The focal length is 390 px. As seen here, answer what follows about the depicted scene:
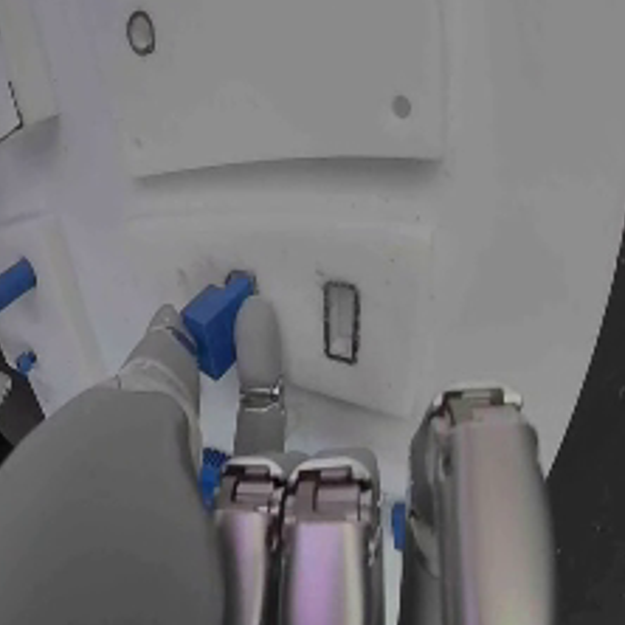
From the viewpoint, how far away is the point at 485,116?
91 mm

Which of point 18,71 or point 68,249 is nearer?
point 18,71

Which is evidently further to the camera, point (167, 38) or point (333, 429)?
point (333, 429)

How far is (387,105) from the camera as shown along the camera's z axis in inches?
3.63

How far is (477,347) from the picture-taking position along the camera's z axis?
114 millimetres

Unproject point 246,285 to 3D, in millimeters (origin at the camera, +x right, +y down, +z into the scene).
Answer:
(-21, -7, 123)

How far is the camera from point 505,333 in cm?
10.9

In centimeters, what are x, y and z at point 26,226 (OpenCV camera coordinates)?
(-15.0, -4.6, 16.9)

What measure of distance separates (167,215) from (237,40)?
0.204ft

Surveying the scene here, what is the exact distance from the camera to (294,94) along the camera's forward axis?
0.326ft

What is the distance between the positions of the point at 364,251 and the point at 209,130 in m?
0.054

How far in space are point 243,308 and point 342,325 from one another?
0.102ft

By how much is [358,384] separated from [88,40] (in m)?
0.143

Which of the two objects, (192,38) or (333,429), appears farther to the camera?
(333,429)

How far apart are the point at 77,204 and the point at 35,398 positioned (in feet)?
0.809

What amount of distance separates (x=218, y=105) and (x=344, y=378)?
79 mm

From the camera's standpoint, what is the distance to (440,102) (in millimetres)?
89

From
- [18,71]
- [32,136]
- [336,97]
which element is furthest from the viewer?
[32,136]

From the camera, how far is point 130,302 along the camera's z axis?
17.2cm

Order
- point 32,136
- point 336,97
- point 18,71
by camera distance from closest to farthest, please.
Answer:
point 336,97 < point 18,71 < point 32,136

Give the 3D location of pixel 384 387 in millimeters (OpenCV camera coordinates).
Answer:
(23, 18, 123)

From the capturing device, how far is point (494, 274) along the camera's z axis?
0.104 metres

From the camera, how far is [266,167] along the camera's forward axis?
0.389ft
